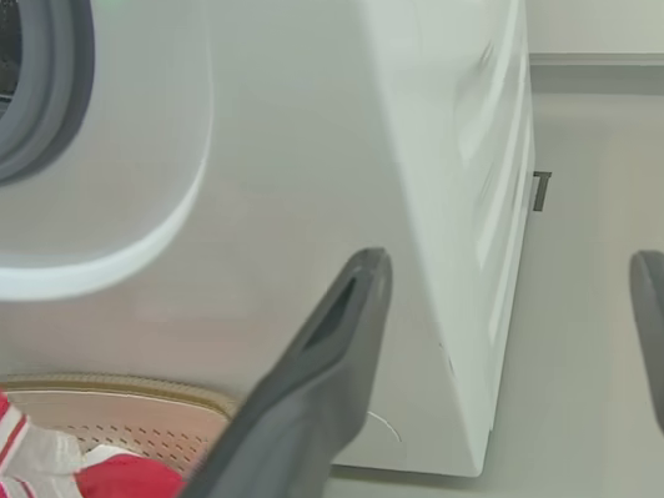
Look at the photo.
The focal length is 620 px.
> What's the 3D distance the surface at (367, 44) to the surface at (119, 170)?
They're about 183 mm apart.
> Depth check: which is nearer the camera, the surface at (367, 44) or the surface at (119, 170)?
Looks like the surface at (367, 44).
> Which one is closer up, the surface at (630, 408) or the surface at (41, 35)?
That's the surface at (41, 35).
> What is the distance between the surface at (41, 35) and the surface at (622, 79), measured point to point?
Roughly 903 mm in a straight line.
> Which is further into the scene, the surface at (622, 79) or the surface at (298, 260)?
The surface at (622, 79).
